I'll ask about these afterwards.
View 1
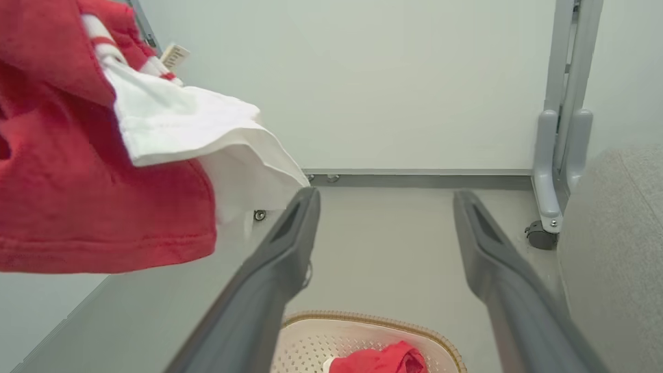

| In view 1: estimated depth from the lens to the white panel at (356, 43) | 742mm |
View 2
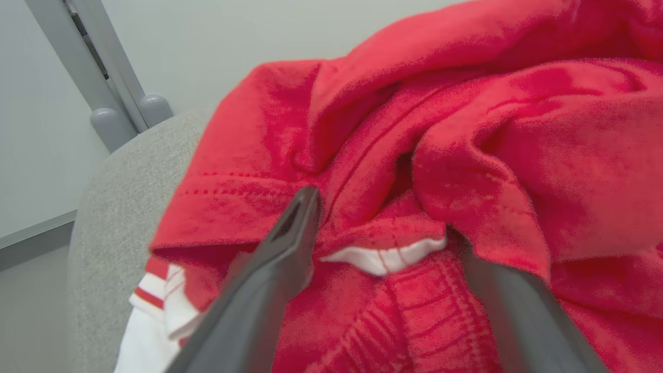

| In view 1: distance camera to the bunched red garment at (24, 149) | 151mm |
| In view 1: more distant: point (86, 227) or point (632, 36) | point (632, 36) |
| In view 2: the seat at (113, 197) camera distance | 247mm |
